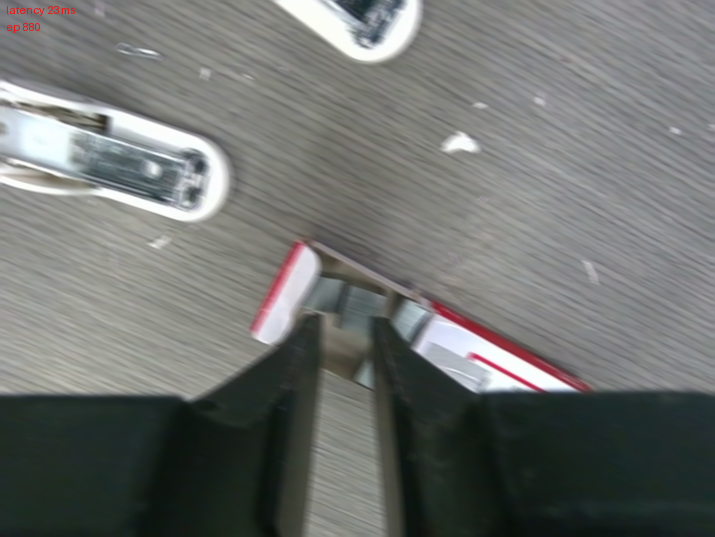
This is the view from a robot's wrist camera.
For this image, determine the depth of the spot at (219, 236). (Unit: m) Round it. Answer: 0.15m.
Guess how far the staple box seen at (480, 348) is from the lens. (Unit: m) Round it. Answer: 0.15m.
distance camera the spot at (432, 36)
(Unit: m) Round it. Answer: 0.13m.
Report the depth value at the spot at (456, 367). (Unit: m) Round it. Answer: 0.15m.
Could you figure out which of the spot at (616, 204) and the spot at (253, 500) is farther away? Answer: The spot at (616, 204).
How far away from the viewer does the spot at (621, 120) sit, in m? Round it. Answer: 0.14m.
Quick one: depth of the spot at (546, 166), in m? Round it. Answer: 0.14m.
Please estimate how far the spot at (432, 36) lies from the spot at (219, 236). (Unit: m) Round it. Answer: 0.09m.
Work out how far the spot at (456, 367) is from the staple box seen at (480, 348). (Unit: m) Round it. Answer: 0.01m.
